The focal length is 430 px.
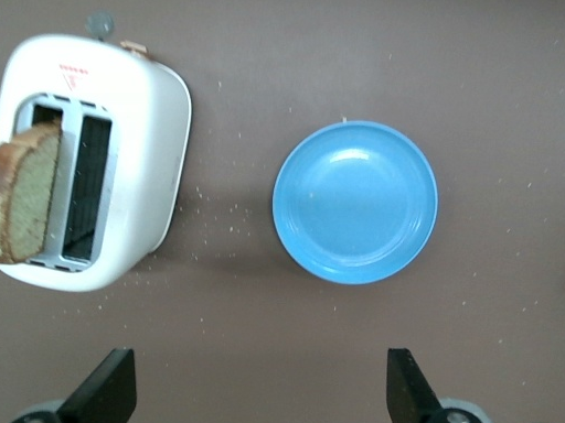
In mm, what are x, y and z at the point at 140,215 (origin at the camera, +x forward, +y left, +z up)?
(391, 129, -3)

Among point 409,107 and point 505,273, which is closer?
point 409,107

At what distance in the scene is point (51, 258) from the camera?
38.0 cm

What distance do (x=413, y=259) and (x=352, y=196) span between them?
0.118 m

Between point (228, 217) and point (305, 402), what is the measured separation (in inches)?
10.87

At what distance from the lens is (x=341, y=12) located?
493mm

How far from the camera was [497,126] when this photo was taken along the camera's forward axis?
522mm

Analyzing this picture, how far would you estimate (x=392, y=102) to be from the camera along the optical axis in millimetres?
514

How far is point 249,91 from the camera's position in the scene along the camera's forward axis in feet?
1.670

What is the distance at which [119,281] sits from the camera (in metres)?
0.552

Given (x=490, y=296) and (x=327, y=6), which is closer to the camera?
(x=327, y=6)

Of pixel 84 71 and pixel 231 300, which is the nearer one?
pixel 84 71

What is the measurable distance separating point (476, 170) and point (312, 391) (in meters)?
0.364

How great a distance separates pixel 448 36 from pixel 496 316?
14.49 inches

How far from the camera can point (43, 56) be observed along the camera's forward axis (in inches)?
13.54

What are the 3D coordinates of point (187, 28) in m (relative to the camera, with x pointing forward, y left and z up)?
(0.494, 0.112, 0.215)

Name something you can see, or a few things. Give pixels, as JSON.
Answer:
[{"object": "toaster", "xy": [98, 159]}]

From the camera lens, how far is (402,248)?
1.745ft
